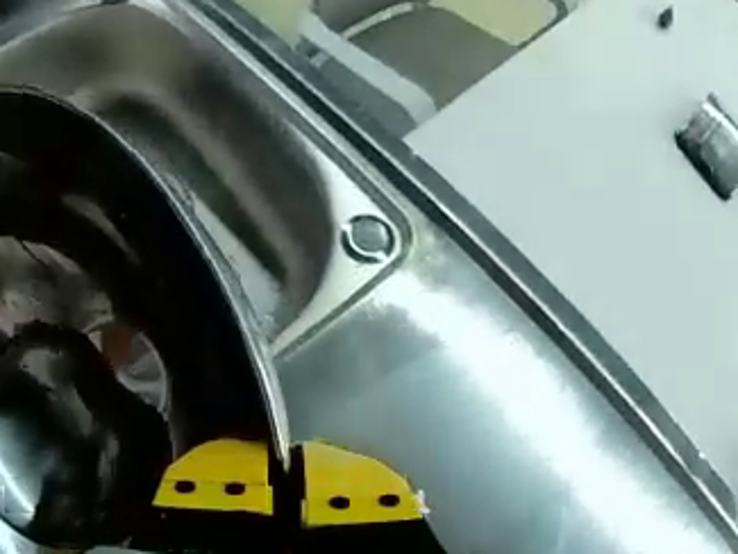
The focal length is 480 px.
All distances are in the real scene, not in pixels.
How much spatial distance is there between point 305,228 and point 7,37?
1.294 feet

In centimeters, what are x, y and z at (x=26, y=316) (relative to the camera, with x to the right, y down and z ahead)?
(-12.8, 2.0, 14.9)

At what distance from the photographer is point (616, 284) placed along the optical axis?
0.400 m

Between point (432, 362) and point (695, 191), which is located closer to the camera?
point (432, 362)

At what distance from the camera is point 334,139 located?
1.188 ft

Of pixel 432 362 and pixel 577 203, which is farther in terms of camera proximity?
pixel 577 203

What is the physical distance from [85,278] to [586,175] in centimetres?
45.1

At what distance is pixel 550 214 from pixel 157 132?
422mm

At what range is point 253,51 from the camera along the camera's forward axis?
1.266 feet

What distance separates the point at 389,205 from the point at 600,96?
351 millimetres

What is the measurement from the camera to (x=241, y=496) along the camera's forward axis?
0.079 meters

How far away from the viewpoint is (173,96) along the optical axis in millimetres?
461

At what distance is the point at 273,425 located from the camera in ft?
0.304

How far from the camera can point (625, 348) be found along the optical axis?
1.234 ft

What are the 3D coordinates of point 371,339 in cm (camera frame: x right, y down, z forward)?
(0.2, 4.0, 30.6)

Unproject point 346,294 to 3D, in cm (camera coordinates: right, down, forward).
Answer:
(-1.5, 1.1, 31.7)

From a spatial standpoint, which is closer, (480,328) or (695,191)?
(480,328)

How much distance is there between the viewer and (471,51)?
3.141 feet

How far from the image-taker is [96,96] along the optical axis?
47.0 cm

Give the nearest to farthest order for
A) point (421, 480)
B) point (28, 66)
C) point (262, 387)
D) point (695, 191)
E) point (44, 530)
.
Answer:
1. point (262, 387)
2. point (44, 530)
3. point (421, 480)
4. point (28, 66)
5. point (695, 191)

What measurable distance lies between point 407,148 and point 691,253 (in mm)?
339

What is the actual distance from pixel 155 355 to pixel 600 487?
11.79 inches

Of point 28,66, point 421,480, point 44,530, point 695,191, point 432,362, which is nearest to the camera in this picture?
point 44,530
